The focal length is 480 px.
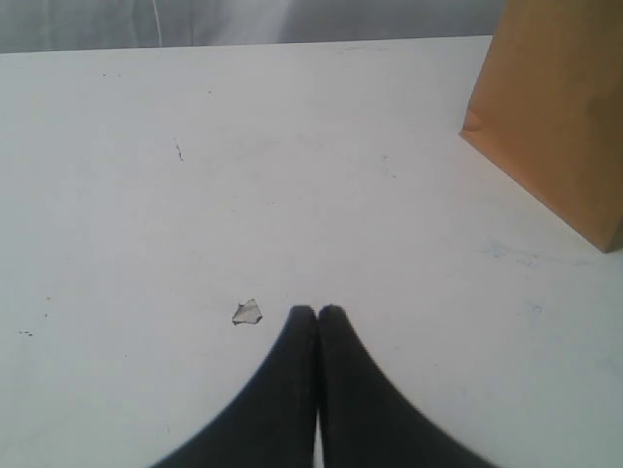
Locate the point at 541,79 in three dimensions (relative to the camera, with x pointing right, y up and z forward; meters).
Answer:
(0.212, 0.142, 0.443)

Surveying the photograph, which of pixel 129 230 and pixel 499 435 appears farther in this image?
pixel 129 230

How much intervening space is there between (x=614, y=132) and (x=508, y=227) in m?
0.12

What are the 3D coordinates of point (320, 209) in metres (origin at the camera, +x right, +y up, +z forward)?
(0.009, 0.023, 0.455)

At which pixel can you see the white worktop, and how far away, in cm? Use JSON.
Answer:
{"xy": [195, 195], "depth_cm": 45.1}

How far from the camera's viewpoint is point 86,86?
57.9 centimetres

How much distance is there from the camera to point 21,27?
62.3cm

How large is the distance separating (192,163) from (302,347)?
0.42 m

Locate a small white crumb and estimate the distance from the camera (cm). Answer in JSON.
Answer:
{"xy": [248, 313], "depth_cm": 35.6}

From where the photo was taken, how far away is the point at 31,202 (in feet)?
1.37

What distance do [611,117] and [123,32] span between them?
24.31 inches

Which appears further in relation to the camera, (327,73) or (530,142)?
(327,73)

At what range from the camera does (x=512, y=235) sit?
1.510 feet

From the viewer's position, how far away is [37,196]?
0.42m

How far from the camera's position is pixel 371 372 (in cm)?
8.8

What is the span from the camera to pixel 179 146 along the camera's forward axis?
50.8cm

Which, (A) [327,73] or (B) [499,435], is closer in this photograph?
(B) [499,435]

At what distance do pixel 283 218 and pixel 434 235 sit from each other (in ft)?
0.46

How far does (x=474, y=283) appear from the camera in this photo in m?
0.41
